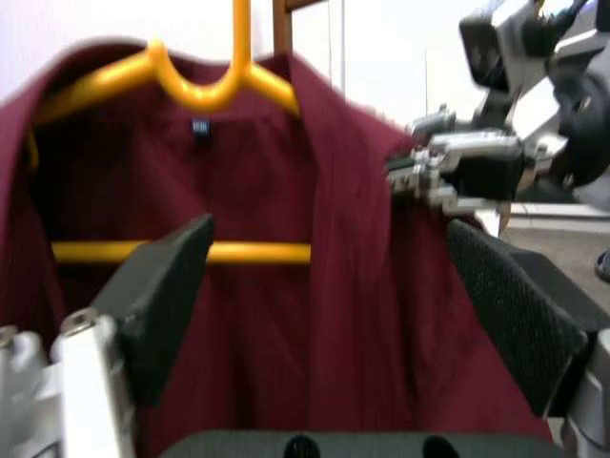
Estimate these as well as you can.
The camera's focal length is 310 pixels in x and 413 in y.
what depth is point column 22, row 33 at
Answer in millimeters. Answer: The depth is 483 millimeters.
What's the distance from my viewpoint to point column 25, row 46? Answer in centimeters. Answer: Point column 25, row 46 sits about 48.4 centimeters away.
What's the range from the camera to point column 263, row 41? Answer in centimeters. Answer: Point column 263, row 41 sits about 88.2 centimeters away.
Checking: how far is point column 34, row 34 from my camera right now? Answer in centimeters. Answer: Depth: 49.3 centimeters.
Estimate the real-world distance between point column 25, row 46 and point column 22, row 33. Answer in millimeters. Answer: About 14 millimeters.
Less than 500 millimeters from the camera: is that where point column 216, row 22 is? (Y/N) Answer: N
